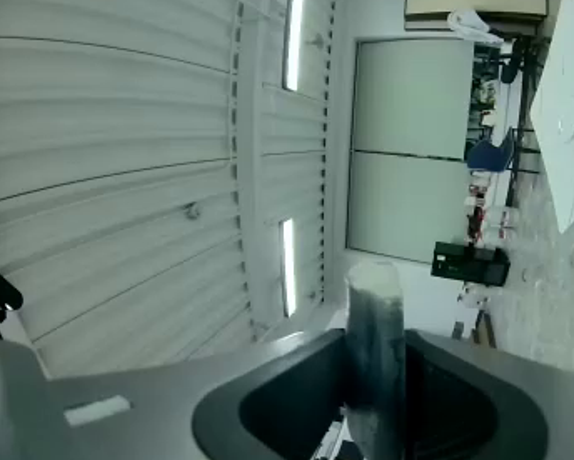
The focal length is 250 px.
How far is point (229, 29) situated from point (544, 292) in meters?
3.91

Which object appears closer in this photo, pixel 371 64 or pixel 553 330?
pixel 553 330

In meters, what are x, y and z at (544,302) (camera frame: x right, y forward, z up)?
(2.333, 1.513, -0.782)

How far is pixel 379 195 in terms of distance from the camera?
4179mm

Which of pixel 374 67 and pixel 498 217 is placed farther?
pixel 374 67

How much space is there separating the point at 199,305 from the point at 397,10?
469.7 cm

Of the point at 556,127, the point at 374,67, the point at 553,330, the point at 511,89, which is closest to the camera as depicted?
the point at 556,127

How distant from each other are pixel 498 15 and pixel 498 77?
0.98 metres

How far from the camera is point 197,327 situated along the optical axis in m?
2.44

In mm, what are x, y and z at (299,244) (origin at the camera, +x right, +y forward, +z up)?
(185, 3944, -218)

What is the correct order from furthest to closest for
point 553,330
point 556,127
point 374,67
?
point 374,67 → point 553,330 → point 556,127

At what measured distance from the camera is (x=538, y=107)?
0.67m

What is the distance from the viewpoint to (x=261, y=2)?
1873 mm

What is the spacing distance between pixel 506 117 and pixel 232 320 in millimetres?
4564

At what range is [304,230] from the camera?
404.0cm

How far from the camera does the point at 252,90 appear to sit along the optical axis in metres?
2.19

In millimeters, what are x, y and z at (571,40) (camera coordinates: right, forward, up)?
(909, 348, 673)

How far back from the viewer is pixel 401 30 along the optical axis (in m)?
2.88

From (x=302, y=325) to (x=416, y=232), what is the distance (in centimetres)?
262.6

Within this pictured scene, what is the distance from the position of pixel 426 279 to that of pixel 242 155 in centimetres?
364.1

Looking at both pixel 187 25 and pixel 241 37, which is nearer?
pixel 187 25

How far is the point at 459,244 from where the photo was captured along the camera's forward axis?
3576 millimetres

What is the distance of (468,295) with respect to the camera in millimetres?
3160
